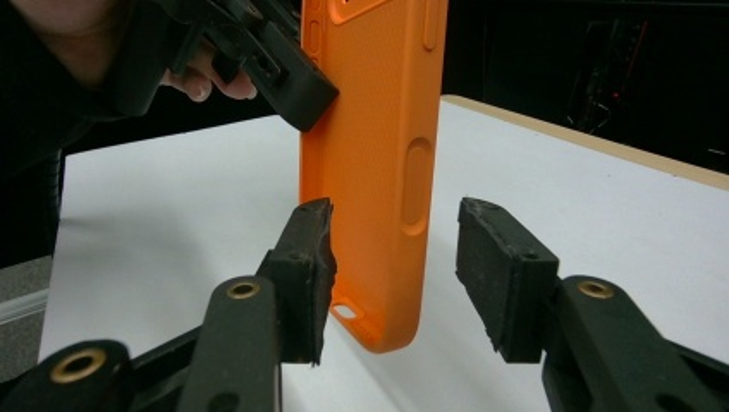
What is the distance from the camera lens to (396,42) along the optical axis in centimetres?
10.8

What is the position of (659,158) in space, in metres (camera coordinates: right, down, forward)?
(0.350, -0.055, 0.438)

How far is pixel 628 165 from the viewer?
37.4 centimetres

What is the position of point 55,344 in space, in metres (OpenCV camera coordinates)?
(-0.167, 0.075, 0.201)

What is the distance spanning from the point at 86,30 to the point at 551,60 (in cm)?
166.3

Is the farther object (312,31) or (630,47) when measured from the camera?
(630,47)

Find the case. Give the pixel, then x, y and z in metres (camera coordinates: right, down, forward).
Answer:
(379, 172), at (0.005, -0.010, 0.118)

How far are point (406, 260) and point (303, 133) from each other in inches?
3.09

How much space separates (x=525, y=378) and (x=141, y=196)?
338mm

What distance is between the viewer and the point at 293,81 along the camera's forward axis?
0.464ft

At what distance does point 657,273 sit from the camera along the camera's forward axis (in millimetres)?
238

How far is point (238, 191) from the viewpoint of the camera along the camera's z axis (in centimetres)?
34.6

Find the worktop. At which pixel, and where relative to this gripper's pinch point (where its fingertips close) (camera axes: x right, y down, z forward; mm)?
(604, 206), offset (191, -5, 195)

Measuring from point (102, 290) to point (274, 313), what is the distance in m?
0.235

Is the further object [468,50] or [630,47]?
[630,47]

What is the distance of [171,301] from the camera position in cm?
22.7

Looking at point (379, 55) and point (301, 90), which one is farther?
point (301, 90)

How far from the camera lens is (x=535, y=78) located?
152.6 cm

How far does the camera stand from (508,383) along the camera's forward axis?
17.5 centimetres
